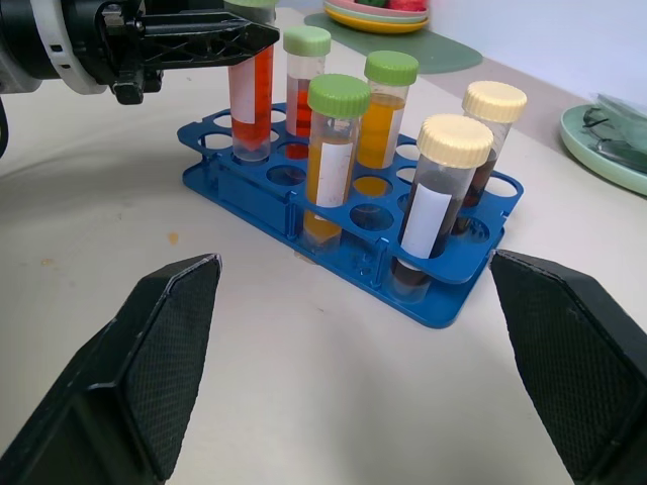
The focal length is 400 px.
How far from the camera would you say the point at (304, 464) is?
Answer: 185 millimeters, roughly.
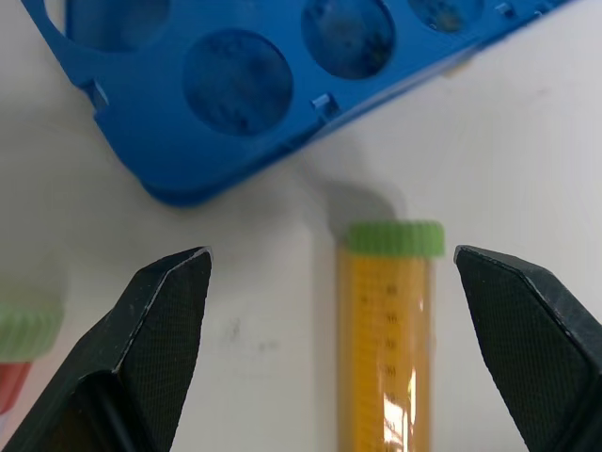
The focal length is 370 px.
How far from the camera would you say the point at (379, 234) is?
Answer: 128 millimeters, roughly.
